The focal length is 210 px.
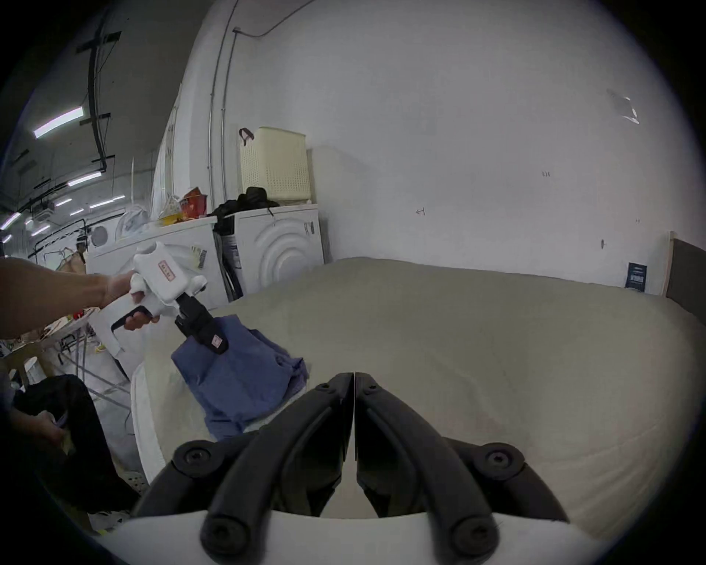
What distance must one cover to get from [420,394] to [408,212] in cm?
95.1

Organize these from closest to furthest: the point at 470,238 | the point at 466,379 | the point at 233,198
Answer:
1. the point at 466,379
2. the point at 470,238
3. the point at 233,198

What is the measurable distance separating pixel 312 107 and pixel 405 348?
1.599 m

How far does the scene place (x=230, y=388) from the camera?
0.264m

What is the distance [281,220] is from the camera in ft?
3.240

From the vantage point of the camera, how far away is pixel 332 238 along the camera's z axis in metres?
1.373

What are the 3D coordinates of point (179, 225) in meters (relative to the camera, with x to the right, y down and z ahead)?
(-0.647, -0.216, 0.585)

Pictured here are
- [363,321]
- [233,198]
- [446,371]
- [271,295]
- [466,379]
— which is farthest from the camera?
[233,198]

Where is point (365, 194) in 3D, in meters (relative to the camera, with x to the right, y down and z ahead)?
(0.070, -0.515, 1.139)

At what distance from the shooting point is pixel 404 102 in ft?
2.677

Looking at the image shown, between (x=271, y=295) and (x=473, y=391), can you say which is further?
(x=271, y=295)

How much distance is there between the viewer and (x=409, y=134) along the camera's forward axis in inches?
34.62

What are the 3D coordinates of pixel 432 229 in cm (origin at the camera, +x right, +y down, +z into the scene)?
(40.0, -27.2, 98.8)

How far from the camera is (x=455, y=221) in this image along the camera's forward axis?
0.907 m

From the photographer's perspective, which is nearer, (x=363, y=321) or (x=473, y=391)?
(x=473, y=391)

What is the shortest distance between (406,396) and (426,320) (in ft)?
0.784

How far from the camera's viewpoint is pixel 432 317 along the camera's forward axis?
48.2 centimetres

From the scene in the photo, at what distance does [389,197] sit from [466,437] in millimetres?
1097

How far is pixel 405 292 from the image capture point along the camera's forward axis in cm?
65.9

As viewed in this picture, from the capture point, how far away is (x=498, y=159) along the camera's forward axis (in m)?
0.690

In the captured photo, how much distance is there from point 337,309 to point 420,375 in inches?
12.70

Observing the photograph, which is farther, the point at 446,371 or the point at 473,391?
the point at 446,371

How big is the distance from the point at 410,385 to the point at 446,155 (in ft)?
3.292
